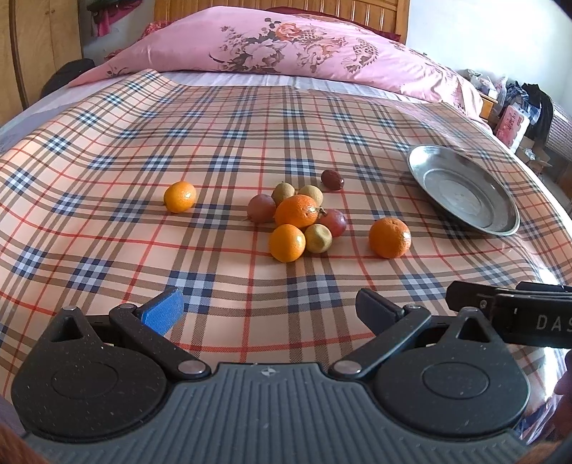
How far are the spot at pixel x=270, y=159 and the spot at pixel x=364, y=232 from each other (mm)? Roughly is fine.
~166 millimetres

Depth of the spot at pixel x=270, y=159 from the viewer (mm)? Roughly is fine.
Around 358 millimetres.

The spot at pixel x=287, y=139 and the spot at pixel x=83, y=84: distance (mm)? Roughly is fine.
About 993 millimetres apart.

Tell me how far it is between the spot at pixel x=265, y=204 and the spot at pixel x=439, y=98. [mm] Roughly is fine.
Roughly 1001 millimetres.

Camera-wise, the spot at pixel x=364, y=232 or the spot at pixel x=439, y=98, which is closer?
Looks like the spot at pixel x=364, y=232.

